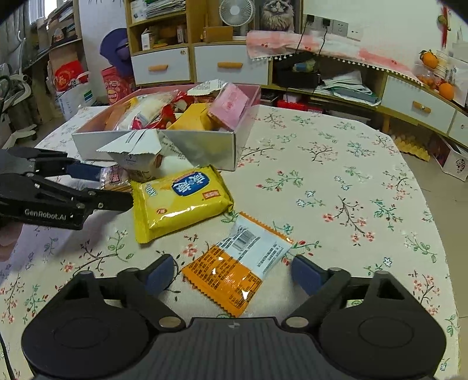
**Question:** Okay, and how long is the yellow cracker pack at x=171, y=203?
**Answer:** around 8.3 cm

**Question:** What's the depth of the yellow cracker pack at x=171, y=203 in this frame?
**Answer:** around 16.8 cm

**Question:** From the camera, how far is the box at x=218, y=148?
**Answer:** around 21.3 cm

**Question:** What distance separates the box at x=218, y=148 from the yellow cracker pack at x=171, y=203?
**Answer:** around 8.0 cm

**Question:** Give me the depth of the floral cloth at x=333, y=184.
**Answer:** around 21.8 cm

